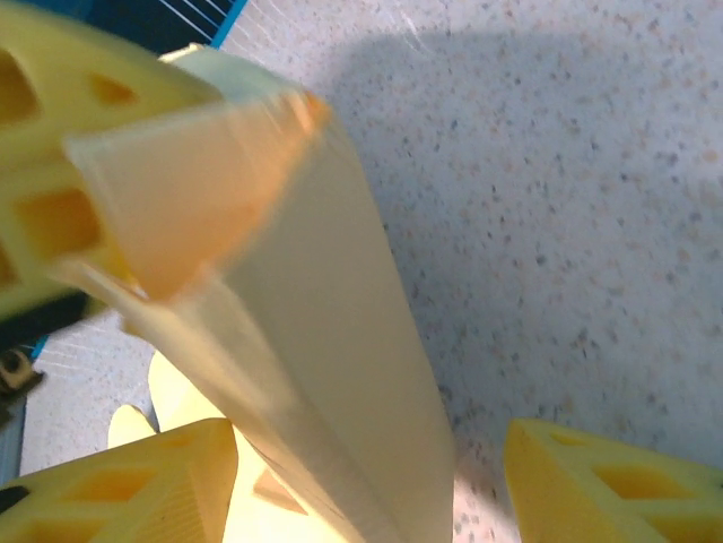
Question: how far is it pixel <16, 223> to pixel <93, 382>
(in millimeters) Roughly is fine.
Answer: Roughly 374 mm.

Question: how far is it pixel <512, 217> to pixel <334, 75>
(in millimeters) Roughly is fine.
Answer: Roughly 184 mm.

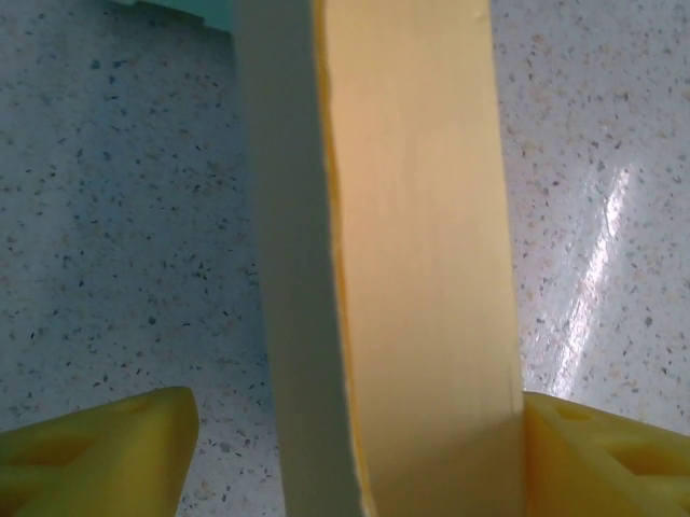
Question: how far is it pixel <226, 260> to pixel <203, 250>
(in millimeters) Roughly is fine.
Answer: Roughly 11 mm.

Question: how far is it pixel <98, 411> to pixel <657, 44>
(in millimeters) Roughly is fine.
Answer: Roughly 240 mm.

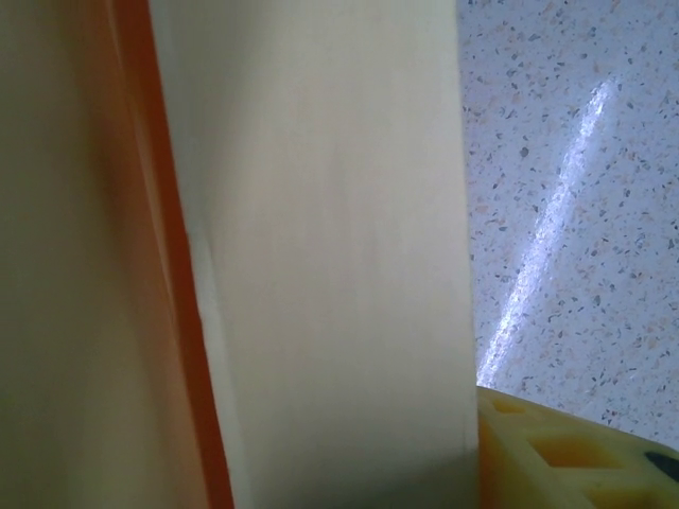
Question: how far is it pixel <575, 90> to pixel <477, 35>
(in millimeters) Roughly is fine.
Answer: Roughly 44 mm.

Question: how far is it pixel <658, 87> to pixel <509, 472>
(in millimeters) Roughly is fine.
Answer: Roughly 170 mm.

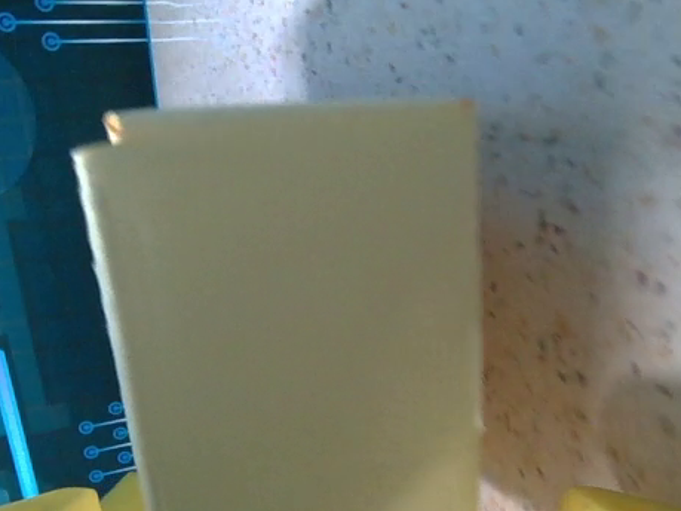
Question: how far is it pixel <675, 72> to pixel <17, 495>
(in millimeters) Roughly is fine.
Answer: Roughly 819 mm.

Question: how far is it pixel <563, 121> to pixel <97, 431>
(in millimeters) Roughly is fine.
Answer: Roughly 742 mm.

